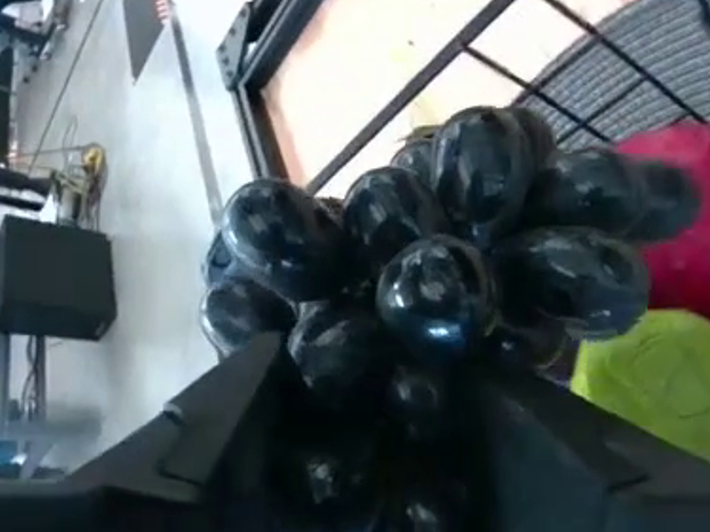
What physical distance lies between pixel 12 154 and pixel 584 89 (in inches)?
203.50

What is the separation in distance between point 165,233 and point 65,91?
262.7 centimetres

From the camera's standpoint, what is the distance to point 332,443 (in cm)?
8.9

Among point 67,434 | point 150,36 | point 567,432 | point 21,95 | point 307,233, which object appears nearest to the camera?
point 567,432

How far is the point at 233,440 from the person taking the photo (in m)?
0.066

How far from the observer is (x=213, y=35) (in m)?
2.742

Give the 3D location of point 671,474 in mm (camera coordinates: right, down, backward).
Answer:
(31, 21, -63)

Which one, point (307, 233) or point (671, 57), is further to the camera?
point (671, 57)

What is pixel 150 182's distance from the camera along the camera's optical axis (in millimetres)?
3032

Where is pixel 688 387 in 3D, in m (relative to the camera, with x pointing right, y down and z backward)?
(0.071, 0.026, -0.136)

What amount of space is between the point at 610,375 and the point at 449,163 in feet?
0.235

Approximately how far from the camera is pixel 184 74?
9.591 feet

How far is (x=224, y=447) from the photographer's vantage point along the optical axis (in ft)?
0.209

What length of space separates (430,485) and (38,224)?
11.333 feet

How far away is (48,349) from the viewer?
3.486 metres

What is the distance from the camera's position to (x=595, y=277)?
0.295ft

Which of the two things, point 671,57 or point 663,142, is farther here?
point 671,57

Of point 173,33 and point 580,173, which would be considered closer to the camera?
point 580,173

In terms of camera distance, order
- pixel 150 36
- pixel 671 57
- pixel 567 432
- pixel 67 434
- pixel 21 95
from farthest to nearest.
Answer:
1. pixel 21 95
2. pixel 150 36
3. pixel 67 434
4. pixel 671 57
5. pixel 567 432

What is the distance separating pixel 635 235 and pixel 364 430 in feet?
0.180

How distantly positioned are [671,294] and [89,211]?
12.782ft

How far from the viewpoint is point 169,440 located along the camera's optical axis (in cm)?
6.5

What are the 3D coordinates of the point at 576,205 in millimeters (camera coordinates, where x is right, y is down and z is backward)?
(35, -10, -99)
